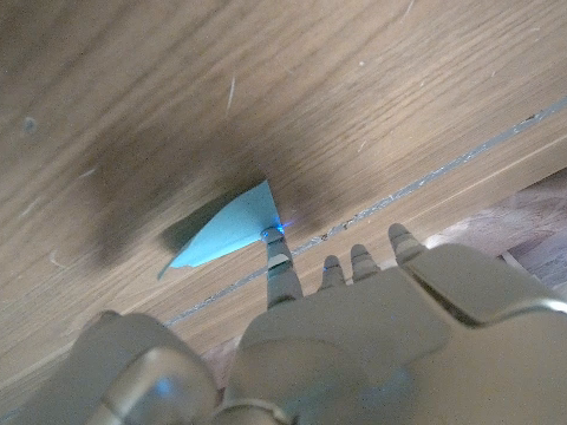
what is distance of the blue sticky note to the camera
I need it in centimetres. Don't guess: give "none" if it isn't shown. 16.6 centimetres
